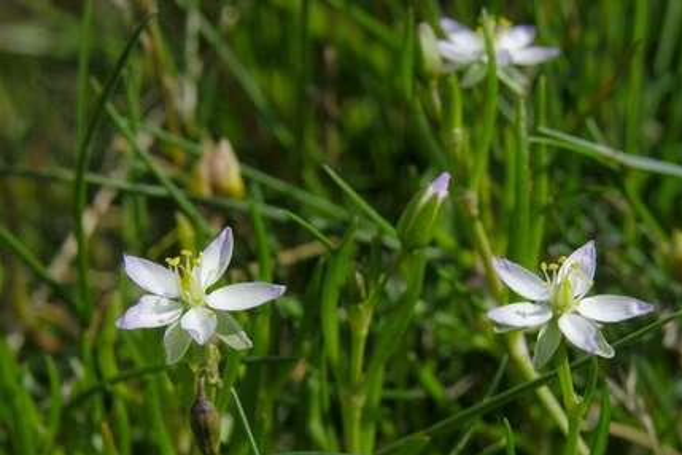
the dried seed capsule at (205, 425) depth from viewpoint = 11 cm
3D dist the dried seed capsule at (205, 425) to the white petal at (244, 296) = 1 cm
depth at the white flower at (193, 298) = 12 cm
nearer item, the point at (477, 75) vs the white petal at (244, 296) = The white petal at (244, 296)
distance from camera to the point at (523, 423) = 15 cm
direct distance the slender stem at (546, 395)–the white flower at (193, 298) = 3 cm
